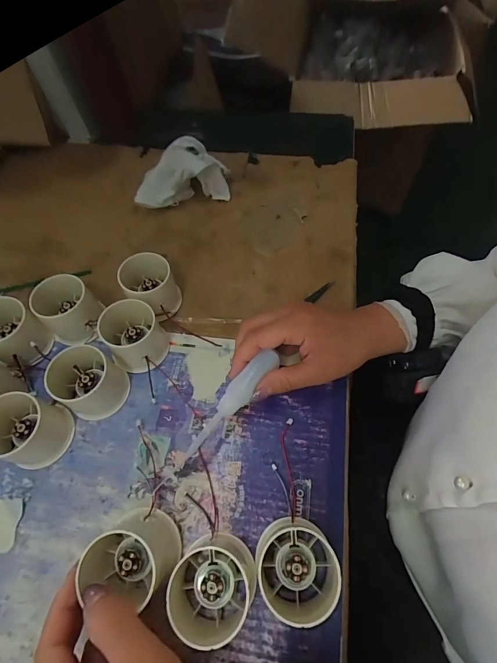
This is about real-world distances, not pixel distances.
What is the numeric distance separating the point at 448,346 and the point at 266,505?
0.222 metres

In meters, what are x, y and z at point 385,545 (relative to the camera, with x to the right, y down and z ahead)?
(0.125, 0.195, 0.299)

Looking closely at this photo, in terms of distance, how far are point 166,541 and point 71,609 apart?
0.069 metres

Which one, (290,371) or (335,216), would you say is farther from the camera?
(335,216)

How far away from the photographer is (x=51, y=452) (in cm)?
28.4

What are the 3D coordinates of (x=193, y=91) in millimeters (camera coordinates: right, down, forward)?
(-146, -634, 867)

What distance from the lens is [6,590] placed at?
0.247 meters

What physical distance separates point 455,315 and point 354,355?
0.352 feet

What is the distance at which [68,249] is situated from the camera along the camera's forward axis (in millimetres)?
402

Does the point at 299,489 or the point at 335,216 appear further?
the point at 335,216

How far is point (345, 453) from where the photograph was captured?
0.933ft

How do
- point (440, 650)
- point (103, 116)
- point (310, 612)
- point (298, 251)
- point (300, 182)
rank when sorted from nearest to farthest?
point (310, 612) < point (440, 650) < point (298, 251) < point (300, 182) < point (103, 116)

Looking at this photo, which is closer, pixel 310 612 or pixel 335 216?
pixel 310 612

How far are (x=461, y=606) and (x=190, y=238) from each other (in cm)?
40.5

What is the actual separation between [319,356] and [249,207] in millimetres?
248

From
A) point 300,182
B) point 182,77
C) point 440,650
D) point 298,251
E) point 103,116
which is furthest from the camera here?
point 182,77

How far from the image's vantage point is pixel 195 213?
0.430 metres

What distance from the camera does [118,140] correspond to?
53.3 centimetres

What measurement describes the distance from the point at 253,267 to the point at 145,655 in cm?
32.7

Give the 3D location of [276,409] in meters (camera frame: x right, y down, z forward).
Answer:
(0.025, 0.072, 0.303)

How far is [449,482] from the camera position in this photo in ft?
0.707

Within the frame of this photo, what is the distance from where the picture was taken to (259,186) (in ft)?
1.445

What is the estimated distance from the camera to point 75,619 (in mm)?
197
